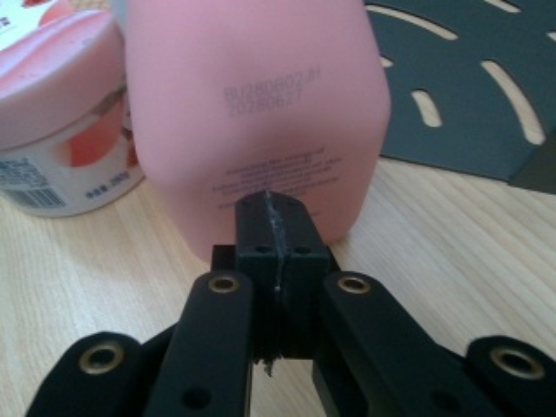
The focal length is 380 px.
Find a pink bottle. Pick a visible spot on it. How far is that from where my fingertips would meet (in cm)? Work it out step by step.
Where the fingertips would meet: at (258, 237), depth ≈ 11.2 cm
Pink bottle: at (261, 99), depth ≈ 10.0 cm
Forward = object depth − fingertip depth = 10.0 − 11.2 = -1.2 cm
Right of the fingertips ≈ 0.0 cm
Down from the fingertips ≈ -3.7 cm
Straight-line distance = √(forward² + right² + down²) = √((-1.2)² + 0.0² + (-3.7)²) = 3.9 cm
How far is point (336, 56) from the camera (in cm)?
9.4
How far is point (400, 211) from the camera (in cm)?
15.3
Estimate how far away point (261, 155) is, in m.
0.09
